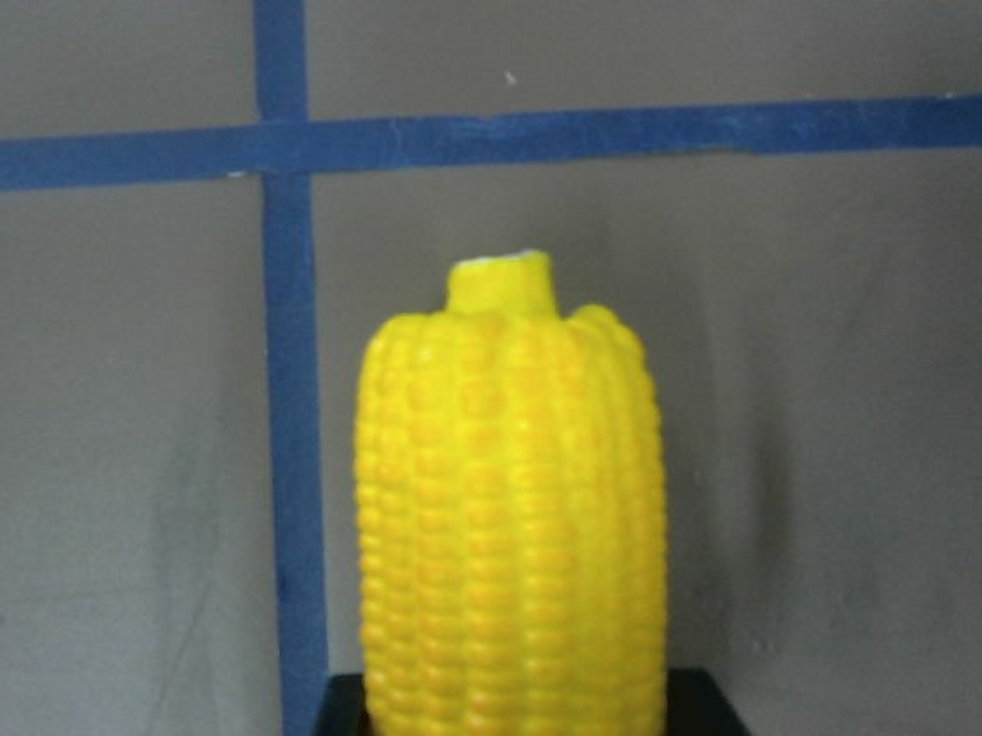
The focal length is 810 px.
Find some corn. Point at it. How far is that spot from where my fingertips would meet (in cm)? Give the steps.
Where the fingertips would meet: pixel (518, 714), depth ~ 16.0 cm
Corn: pixel (511, 472), depth ~ 11.9 cm
Forward = object depth - fingertip depth = 11.9 - 16.0 = -4.1 cm
Right of the fingertips ~ -0.4 cm
Down from the fingertips ~ -5.0 cm
Total distance = sqrt(forward**2 + right**2 + down**2) = sqrt((-4.1)**2 + (-0.4)**2 + (-5.0)**2) = 6.5 cm
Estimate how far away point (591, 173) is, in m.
0.16
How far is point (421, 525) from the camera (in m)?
0.12
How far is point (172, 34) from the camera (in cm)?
16.0
